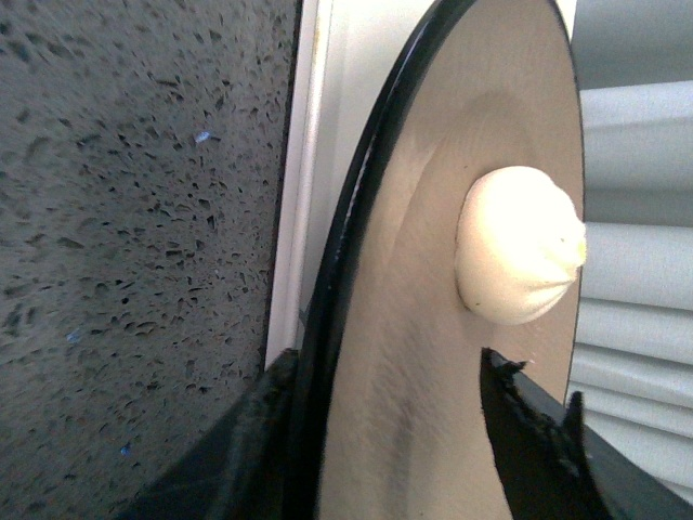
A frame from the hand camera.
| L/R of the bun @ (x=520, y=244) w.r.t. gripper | Right |
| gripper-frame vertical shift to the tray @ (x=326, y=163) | 3 cm up |
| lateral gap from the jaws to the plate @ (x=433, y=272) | 2 cm to the right |
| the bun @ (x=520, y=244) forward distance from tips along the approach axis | 5 cm |
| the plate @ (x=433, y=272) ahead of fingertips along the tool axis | 4 cm |
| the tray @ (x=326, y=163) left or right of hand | Left |
